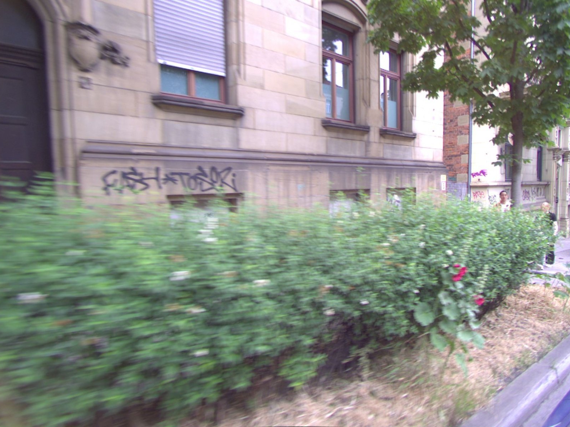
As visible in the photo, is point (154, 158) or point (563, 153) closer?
point (154, 158)

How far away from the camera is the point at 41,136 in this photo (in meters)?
4.16

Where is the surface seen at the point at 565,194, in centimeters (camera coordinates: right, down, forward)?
(1310, -84, 1594)

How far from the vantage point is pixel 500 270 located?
746cm

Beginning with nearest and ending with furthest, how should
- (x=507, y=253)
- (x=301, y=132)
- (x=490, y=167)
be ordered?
1. (x=301, y=132)
2. (x=507, y=253)
3. (x=490, y=167)

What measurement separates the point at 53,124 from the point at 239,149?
2277 mm

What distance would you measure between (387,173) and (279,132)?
2.80 m

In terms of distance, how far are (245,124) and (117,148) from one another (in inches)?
73.5

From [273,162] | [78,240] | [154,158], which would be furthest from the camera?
[273,162]

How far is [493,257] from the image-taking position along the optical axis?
9151 millimetres

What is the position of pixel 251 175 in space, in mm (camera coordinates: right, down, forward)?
(-502, -555, 5357)

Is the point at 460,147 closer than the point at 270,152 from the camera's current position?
No

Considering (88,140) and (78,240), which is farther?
(88,140)

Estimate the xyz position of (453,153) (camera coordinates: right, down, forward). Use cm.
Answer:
(570, -195, 1171)

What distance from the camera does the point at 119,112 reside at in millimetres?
4280

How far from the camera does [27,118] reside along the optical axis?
4.07 m

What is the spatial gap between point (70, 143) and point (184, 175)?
1.30 metres

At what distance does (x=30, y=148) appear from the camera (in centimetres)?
410

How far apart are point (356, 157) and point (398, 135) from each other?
1.54 metres

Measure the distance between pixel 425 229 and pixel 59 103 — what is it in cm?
402

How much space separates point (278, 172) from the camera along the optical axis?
223 inches

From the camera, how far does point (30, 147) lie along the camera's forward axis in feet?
13.5

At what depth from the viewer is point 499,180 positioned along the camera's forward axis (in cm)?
1099
